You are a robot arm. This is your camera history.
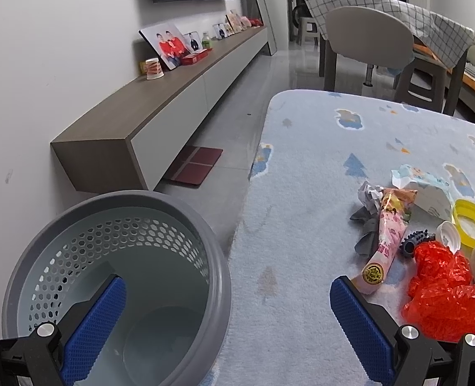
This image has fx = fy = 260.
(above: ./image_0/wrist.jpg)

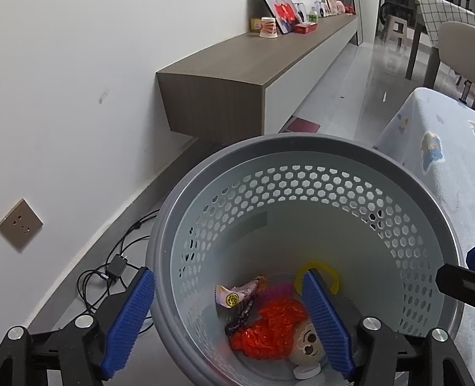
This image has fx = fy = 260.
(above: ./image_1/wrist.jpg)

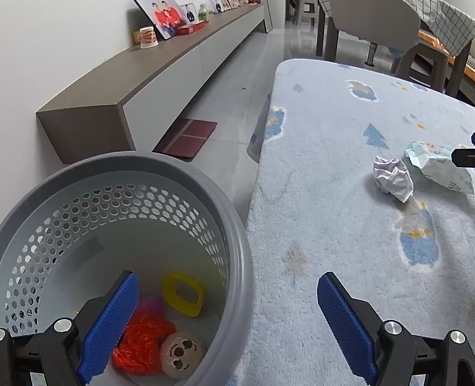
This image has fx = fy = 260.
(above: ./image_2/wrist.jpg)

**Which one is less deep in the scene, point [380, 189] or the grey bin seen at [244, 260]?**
the grey bin seen at [244, 260]

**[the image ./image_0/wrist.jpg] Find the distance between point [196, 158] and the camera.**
44.2 inches

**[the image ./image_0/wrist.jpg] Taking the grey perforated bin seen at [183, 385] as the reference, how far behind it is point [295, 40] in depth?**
128.9 inches

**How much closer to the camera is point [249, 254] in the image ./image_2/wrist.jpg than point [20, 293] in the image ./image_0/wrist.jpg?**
1.4 inches

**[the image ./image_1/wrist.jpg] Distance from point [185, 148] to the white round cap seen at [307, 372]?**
30.3 inches

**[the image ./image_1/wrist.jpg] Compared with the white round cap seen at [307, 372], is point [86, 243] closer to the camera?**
no

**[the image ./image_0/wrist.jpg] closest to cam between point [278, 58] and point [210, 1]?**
point [210, 1]

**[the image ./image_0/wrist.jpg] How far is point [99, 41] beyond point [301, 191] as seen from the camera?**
16.9 inches

